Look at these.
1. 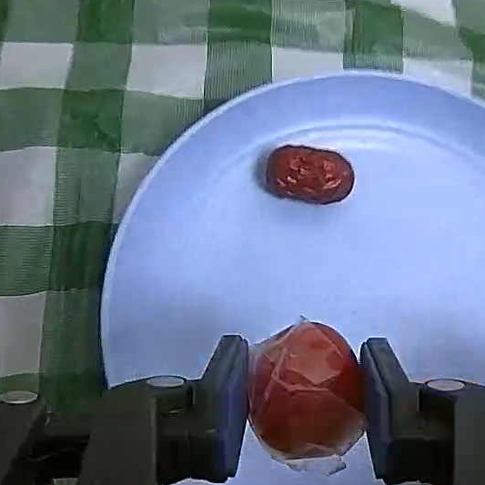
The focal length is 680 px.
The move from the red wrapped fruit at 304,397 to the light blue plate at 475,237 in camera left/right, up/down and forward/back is 2.6in right, 0.9in up and 5.2in forward.
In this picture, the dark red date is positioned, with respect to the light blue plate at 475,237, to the left.
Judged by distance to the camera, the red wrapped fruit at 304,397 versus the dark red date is closer.
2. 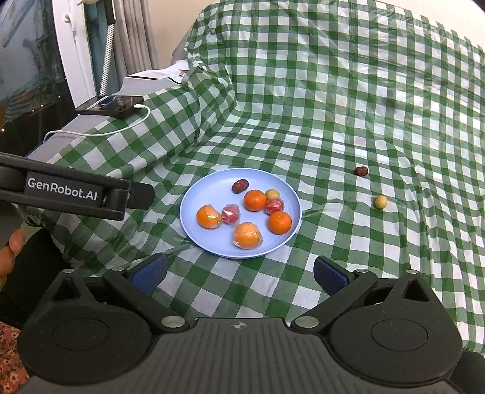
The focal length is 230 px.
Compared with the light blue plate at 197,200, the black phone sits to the left in the photo.
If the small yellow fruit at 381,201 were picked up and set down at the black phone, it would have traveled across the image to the left.
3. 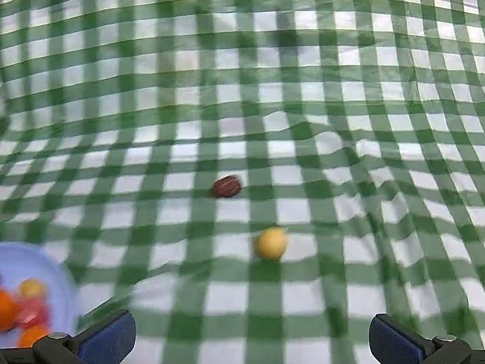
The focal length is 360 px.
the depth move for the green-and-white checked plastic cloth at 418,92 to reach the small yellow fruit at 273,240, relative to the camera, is closer
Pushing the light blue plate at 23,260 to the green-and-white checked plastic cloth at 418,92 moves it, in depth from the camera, farther
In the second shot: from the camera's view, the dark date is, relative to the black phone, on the right.
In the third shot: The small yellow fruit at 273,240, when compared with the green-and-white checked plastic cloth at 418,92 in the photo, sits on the left.
